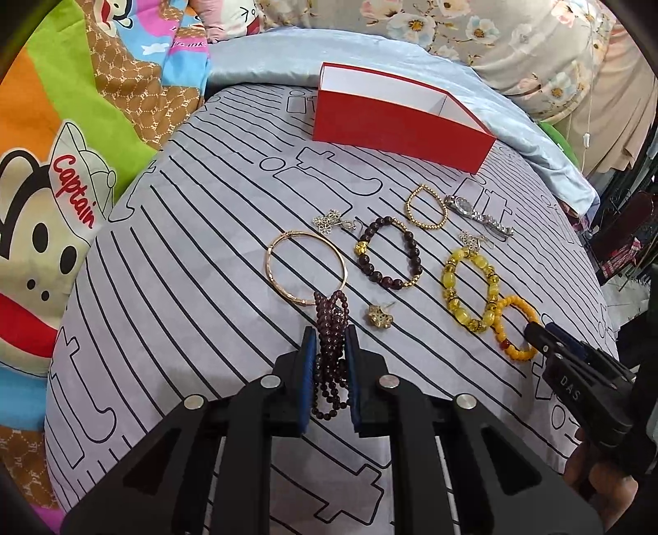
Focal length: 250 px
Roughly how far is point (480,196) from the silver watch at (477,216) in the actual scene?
My estimate is 4.7 cm.

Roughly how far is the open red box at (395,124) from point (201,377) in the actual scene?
My estimate is 29.4 cm.

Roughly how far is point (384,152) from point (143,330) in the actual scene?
My estimate is 29.8 cm.

